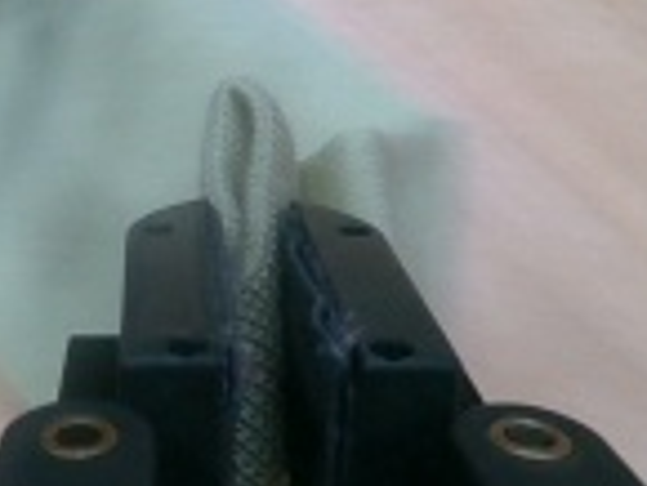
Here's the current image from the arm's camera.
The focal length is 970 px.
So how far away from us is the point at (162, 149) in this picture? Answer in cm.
14.9
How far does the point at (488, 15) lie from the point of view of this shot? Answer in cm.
17.6
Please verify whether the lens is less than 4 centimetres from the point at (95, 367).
No
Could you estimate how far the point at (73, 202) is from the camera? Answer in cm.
14.2
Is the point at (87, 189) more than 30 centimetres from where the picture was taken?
No
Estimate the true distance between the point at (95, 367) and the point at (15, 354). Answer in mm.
53
